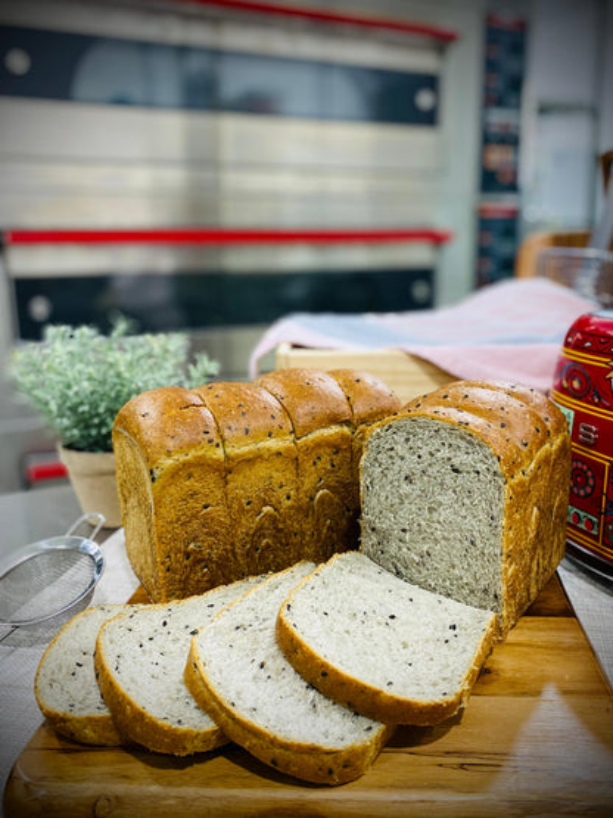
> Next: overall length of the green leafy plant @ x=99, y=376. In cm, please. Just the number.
16.0
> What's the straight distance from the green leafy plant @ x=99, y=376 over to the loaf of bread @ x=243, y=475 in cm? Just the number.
16.2
